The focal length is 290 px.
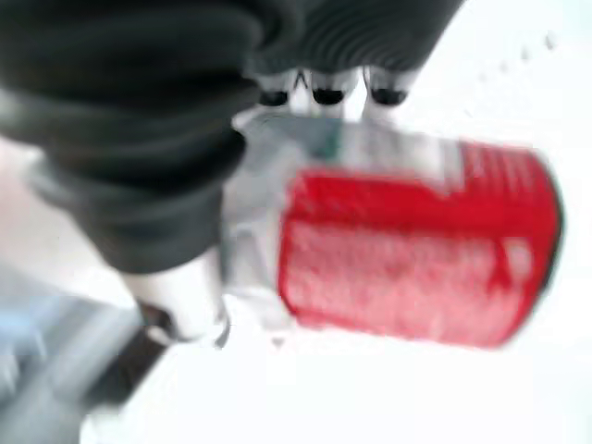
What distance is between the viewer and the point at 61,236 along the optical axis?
8.21 inches

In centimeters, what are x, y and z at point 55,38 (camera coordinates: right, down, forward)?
(-2.8, -2.4, 3.6)

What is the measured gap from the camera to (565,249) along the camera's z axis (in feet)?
0.264

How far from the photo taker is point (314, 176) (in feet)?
0.277

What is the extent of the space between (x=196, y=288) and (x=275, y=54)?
0.198 ft

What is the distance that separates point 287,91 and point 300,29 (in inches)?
2.39

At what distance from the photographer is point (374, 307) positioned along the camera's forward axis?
83 mm

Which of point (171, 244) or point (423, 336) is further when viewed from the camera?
point (423, 336)

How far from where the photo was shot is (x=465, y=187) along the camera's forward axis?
81 millimetres

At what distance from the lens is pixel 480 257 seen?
0.255 ft

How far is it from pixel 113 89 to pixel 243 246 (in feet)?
0.169

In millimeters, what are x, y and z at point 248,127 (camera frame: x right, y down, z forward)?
(-11, -36, 96)

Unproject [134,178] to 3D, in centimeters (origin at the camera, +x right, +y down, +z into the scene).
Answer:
(-2.6, -1.0, 5.1)

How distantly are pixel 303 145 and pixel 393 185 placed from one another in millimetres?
29

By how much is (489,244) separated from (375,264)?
30 mm

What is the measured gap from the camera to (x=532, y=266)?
77 mm

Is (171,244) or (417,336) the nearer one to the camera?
(171,244)

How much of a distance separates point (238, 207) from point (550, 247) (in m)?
0.085

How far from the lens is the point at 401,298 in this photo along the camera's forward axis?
3.23 inches

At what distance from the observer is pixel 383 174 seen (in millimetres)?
84
